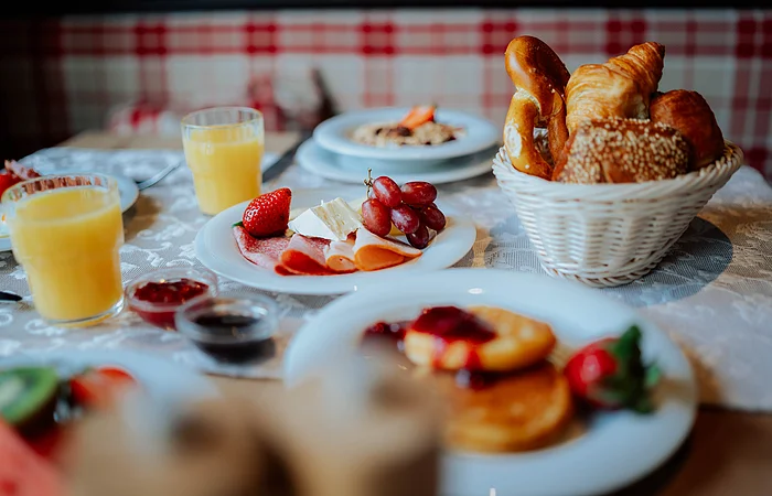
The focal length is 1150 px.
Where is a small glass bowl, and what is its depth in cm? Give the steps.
Position in the image: (231, 327)
Edge pixels: (174, 319), (275, 333)
Span in the image = sqrt((275 - 174)^2 + (333 - 319)^2) = 102 px
Physical span: about 7.1 cm
Distance = focal length * physical span / span in the image = 1150 * 7.1 / 102 = 80.0 cm
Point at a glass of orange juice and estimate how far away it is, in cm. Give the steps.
Position in the image: (224, 155)
Edge pixels: (223, 209), (224, 107)
Span in the image = sqrt((224 - 223)^2 + (209 - 107)^2) = 102 px
Physical span: about 9.8 cm
Distance = focal length * physical span / span in the image = 1150 * 9.8 / 102 = 110.5 cm
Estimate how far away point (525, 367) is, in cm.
73.8
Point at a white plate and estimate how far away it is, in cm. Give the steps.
Position in the image: (264, 279)
Edge pixels: (195, 252), (473, 244)
Span in the image = sqrt((473 - 195)^2 + (252 - 244)^2) = 278 px
Physical span: about 22.3 cm
Distance = focal length * physical span / span in the image = 1150 * 22.3 / 278 = 92.2 cm
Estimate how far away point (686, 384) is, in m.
0.72
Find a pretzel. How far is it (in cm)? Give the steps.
Position in the image: (535, 104)
Edge pixels: (535, 38), (535, 174)
Span in the image = 174 - 38 = 136 px
Physical span: about 11.2 cm
Distance = focal length * physical span / span in the image = 1150 * 11.2 / 136 = 94.7 cm
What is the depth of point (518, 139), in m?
0.90
